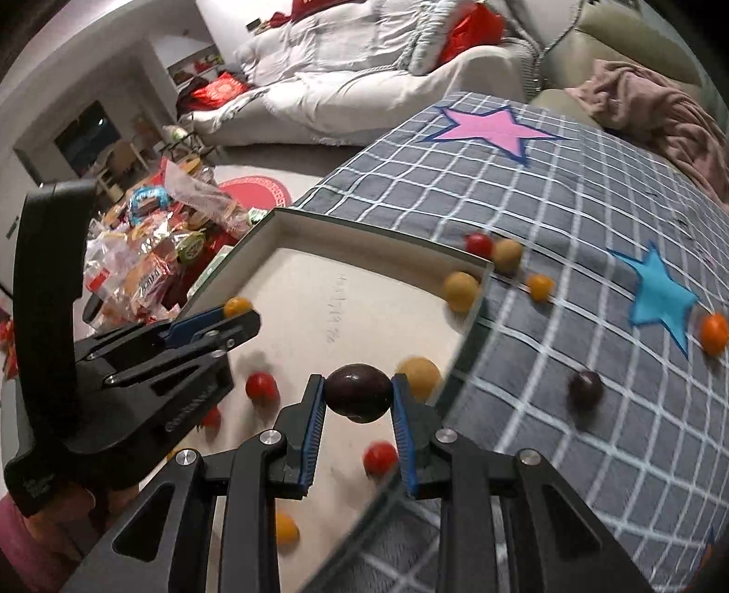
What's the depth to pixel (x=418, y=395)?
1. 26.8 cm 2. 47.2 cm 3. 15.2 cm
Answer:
3.
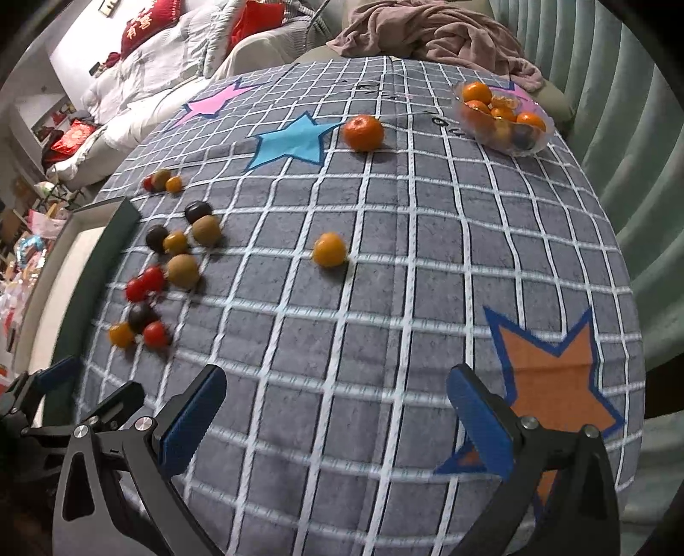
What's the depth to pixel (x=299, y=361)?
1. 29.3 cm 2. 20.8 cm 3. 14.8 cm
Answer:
3.
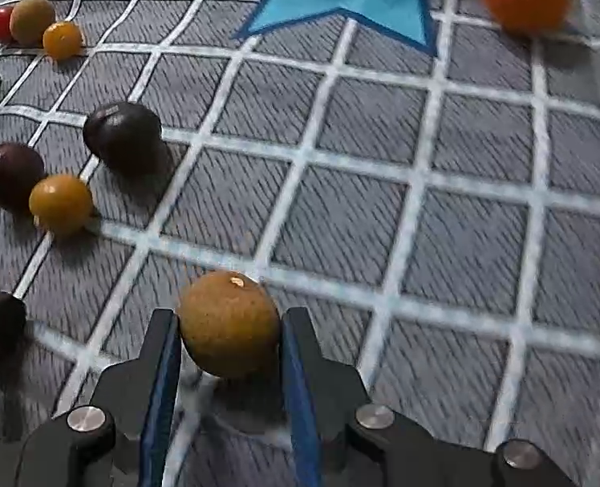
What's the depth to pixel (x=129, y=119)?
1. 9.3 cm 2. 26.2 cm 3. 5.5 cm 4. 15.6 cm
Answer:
4.
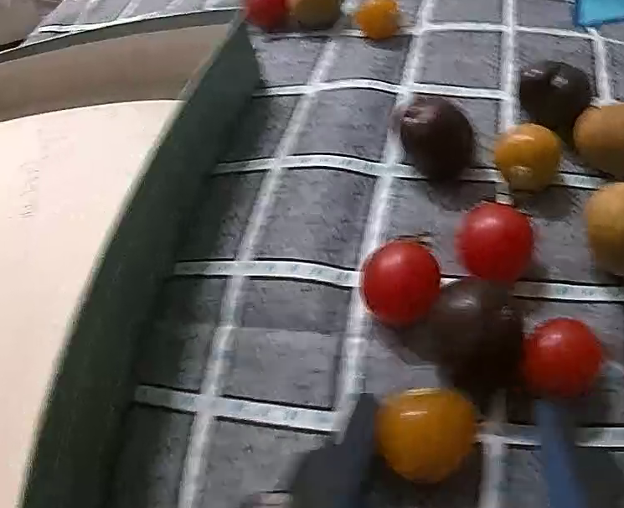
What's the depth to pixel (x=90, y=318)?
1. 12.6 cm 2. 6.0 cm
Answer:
1.
